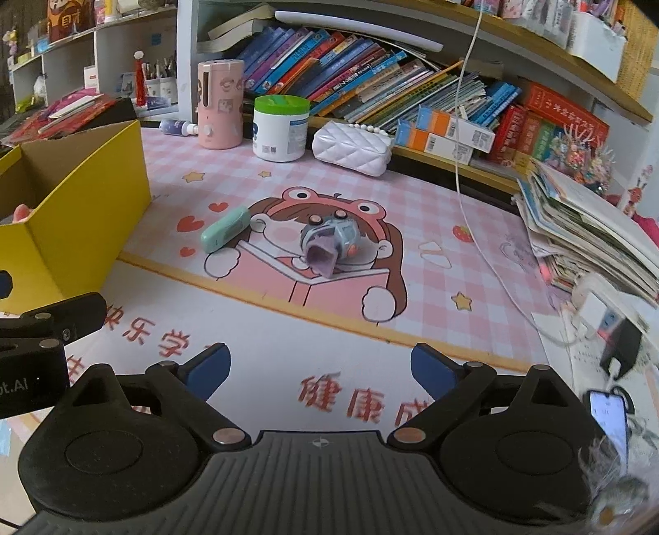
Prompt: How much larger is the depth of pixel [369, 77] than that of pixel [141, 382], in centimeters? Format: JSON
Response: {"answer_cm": 41.3}

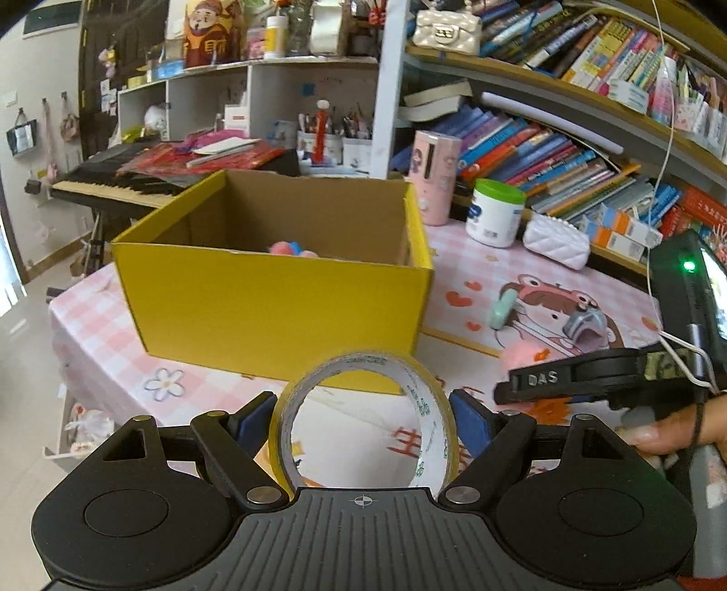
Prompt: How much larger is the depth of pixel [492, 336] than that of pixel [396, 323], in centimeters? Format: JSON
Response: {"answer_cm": 12.3}

